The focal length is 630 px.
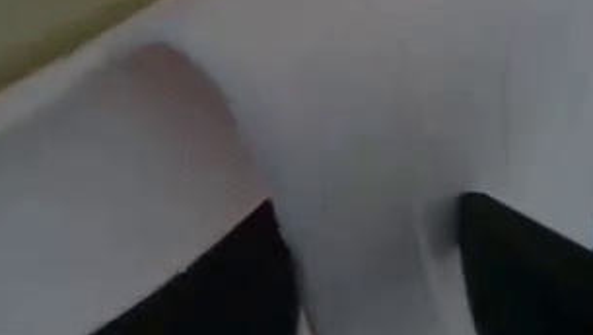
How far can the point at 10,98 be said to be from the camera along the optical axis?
14.1 centimetres

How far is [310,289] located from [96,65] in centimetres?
7.3

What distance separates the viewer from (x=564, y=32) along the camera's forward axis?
11.3 cm

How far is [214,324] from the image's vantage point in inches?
2.51

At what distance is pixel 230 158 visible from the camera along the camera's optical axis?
0.483 feet

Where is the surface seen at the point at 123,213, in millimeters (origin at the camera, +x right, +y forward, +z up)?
(-41, 152, -11)

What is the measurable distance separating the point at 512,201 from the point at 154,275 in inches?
3.61

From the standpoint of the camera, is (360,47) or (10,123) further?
(10,123)

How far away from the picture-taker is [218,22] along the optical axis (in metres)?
0.092

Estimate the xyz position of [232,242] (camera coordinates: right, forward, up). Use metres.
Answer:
(-0.008, 0.085, -0.010)

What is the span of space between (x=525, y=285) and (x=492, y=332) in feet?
0.051

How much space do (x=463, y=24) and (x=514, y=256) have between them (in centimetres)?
4.0

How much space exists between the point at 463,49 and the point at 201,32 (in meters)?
0.042

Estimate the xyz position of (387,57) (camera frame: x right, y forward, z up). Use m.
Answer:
(0.014, 0.095, 0.017)

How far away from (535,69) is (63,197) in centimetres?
10.7

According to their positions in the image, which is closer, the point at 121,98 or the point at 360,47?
the point at 360,47

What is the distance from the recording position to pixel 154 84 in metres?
0.138

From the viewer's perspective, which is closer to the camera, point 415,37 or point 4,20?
point 415,37

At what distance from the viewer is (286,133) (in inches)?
3.58

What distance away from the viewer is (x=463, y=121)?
0.344 feet

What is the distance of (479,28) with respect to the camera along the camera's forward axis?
102mm
